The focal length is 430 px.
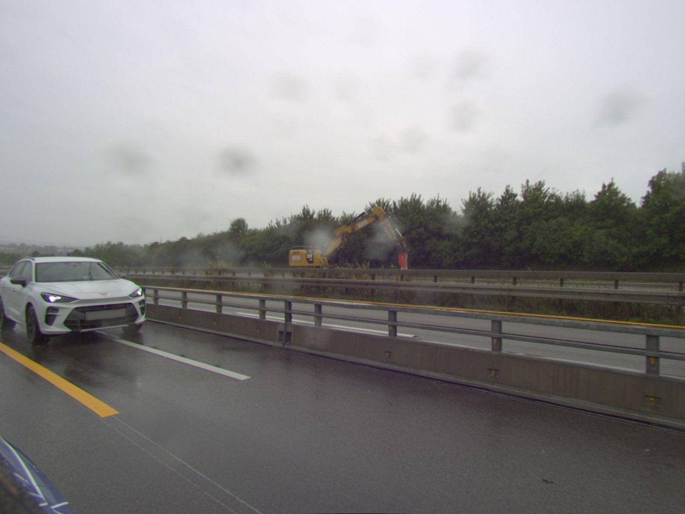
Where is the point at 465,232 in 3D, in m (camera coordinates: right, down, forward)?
(11.75, -2.22, 40.00)

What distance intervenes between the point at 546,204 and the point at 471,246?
7517mm

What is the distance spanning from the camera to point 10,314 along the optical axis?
8988mm

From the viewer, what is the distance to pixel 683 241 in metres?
28.9

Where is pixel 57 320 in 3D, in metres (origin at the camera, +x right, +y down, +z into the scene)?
(-5.29, 1.14, 8.23)

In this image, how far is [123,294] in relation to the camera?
29.3 ft

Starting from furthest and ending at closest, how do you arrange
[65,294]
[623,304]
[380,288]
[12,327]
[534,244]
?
[534,244] > [380,288] > [623,304] > [12,327] > [65,294]

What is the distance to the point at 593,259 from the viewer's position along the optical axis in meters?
31.7

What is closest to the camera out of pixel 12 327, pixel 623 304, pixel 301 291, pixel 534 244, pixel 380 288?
pixel 12 327

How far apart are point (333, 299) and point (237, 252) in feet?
164

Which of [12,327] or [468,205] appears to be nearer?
[12,327]

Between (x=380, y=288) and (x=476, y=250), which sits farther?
(x=476, y=250)

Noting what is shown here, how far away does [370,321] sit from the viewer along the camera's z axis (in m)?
10.5

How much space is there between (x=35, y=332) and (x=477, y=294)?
35.3ft

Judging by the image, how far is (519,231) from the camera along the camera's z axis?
36910mm

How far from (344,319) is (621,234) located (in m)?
29.8

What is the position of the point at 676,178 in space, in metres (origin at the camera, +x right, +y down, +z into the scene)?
(24.71, -5.62, 30.36)

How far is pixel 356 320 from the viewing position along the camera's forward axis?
10.5 metres

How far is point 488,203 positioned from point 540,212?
493cm

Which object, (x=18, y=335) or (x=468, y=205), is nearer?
(x=18, y=335)

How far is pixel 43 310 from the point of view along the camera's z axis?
8182 millimetres

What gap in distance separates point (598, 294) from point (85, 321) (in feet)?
38.1

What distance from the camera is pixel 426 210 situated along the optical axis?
44074 millimetres
